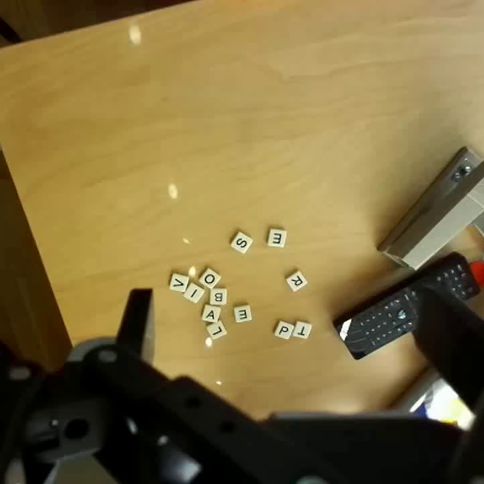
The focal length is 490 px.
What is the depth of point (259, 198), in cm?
52.8
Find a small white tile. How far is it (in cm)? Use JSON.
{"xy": [284, 330], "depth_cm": 58.0}
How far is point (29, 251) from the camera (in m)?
1.374
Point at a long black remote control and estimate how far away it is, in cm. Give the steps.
Position in the image: (379, 320)
Edges: (343, 341), (470, 269)
Size in the image = sqrt((470 - 343)^2 + (341 - 269)^2) = 146 px
True size ≈ 15.3 cm
Distance = focal length * true size / size in the image = 490 * 15.3 / 146 = 51.3 cm
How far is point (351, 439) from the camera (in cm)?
9.0
